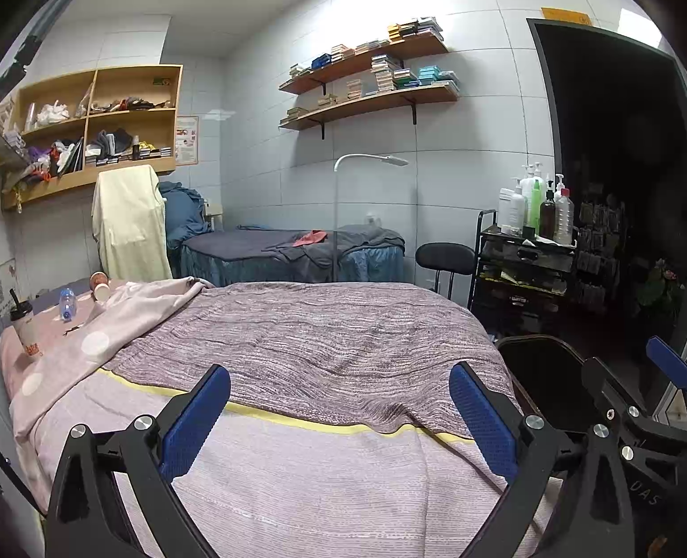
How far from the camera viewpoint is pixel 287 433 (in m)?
0.232

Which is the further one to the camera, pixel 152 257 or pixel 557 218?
pixel 152 257

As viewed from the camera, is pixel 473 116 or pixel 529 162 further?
pixel 473 116

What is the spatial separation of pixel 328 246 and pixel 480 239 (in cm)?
55.6

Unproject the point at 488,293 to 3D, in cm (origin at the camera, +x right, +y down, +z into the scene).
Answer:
(48.6, 4.7, 82.5)

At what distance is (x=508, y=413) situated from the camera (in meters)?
0.069

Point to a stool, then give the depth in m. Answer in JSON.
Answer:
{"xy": [444, 259], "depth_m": 1.173}

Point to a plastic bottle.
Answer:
(66, 297)

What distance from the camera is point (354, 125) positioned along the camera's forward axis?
1.532 metres

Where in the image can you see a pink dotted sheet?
(95, 341)

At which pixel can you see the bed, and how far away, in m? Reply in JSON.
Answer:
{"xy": [321, 337], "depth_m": 0.443}

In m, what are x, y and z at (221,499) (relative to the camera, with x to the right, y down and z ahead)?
(-0.095, 0.172, 0.145)

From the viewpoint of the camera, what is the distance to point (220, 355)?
39.5cm

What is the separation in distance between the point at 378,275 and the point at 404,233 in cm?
45.1

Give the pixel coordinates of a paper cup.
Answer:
[99, 286]

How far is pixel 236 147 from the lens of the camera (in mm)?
2456

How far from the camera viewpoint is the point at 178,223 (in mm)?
2032

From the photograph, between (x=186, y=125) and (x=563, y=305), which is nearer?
(x=563, y=305)

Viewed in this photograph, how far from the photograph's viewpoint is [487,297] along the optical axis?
0.831 m

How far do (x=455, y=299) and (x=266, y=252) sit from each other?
922 millimetres

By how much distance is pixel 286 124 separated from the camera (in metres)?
1.647

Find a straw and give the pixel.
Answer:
(14, 296)

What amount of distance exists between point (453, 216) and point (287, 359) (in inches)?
47.13
